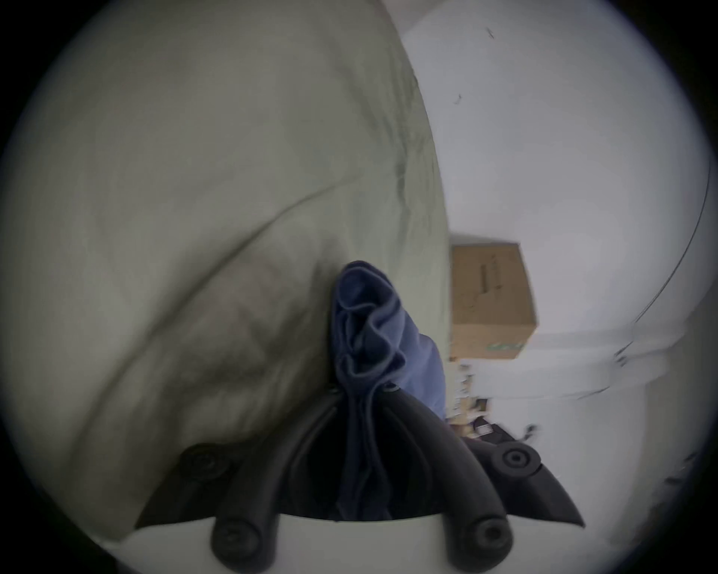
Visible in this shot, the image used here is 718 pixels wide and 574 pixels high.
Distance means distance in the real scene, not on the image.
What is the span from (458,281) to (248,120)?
1.262 metres

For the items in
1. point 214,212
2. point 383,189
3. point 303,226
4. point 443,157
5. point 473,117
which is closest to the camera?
point 214,212

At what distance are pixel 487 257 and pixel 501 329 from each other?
48.2 cm

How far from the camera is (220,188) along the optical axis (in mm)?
62

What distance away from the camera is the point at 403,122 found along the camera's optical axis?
33.5 cm

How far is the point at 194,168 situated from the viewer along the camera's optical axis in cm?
5.0

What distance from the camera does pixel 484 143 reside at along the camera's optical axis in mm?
747

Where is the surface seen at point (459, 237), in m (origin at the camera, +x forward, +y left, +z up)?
(1.280, -0.656, 0.336)

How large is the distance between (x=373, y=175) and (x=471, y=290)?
1.095 metres

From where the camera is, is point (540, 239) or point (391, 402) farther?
point (540, 239)

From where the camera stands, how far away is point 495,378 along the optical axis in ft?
8.415

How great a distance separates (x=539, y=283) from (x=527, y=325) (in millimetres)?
791

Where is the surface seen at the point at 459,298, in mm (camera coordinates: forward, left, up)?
(1094, -552, -57)

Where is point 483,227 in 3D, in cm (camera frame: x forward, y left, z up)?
(115.6, -77.6, 37.8)

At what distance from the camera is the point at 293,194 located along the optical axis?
9.8 cm

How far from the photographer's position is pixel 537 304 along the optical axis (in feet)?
4.884

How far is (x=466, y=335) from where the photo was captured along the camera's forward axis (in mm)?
1074

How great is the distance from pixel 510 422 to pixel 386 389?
4011mm

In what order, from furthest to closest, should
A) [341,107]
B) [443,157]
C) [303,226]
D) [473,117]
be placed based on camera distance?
[443,157] → [473,117] → [341,107] → [303,226]

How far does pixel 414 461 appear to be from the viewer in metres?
0.052

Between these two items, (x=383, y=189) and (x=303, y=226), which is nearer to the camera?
(x=303, y=226)

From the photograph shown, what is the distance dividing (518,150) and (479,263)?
0.709m

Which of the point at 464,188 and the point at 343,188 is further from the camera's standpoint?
the point at 464,188
